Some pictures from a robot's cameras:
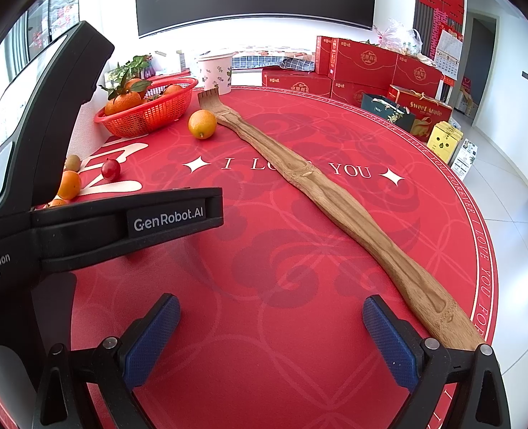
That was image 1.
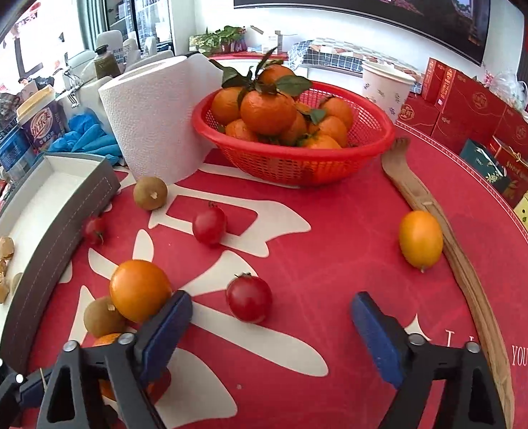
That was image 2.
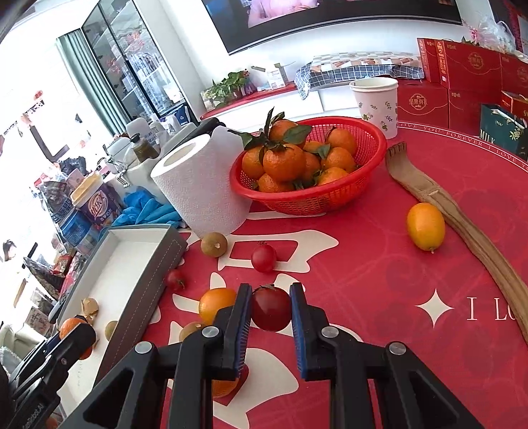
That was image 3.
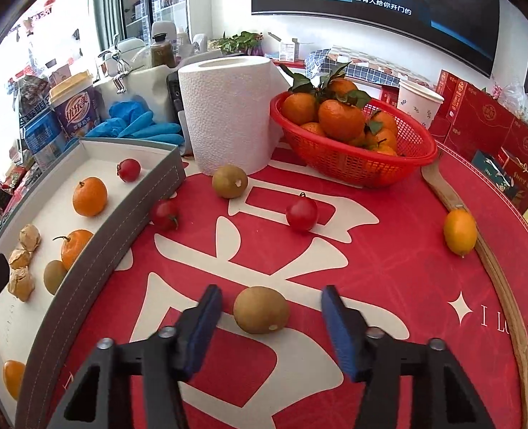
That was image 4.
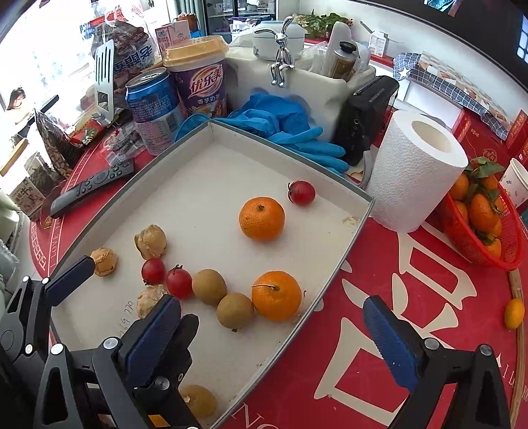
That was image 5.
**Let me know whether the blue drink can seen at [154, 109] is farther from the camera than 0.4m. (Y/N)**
N

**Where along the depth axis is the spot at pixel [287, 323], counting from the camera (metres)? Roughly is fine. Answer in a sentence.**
The depth is 0.15m.

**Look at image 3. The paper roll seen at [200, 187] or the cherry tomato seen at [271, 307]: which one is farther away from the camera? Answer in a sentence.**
The paper roll is the more distant one.

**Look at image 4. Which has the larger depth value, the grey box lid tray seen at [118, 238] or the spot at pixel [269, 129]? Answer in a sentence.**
It's the spot at pixel [269, 129].

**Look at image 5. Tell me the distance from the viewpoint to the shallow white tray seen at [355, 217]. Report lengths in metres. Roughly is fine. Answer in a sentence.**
That's 0.20m.

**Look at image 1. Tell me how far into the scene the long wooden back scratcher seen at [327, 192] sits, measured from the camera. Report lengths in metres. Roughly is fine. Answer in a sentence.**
The camera is 0.16m from the long wooden back scratcher seen at [327, 192].

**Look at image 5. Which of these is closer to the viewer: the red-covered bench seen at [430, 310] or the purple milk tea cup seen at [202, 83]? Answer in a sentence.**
I'd say the red-covered bench.

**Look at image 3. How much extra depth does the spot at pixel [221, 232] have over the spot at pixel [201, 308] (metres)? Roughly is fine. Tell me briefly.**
Approximately 0.09m.

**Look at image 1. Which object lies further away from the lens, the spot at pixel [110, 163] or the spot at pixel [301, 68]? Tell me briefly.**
The spot at pixel [301, 68].

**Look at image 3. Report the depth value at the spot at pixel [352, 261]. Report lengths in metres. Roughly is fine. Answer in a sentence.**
Its depth is about 0.16m.

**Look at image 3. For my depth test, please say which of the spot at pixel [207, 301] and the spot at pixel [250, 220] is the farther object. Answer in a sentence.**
My answer is the spot at pixel [250, 220].

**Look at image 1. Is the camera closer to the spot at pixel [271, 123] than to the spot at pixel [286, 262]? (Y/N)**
N

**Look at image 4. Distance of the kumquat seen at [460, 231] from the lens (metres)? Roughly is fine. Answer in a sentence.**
The kumquat seen at [460, 231] sits about 0.12m away.

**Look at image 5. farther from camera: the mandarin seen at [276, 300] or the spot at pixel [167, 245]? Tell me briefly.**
Farther: the spot at pixel [167, 245]

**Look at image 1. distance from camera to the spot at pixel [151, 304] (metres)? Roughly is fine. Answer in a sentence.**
It's 0.11m away.

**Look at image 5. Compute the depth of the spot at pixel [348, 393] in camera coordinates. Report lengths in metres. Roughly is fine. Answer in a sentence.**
It's about 0.12m away.

